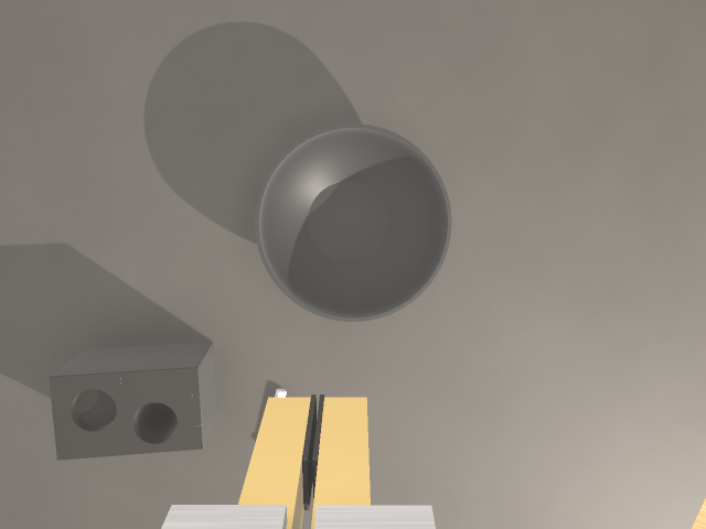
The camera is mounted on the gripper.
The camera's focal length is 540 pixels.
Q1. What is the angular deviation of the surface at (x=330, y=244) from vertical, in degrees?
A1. 90

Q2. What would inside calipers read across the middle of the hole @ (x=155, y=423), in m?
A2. 0.024

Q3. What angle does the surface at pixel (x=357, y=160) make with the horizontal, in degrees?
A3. 44

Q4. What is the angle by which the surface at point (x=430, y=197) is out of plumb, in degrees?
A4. 25

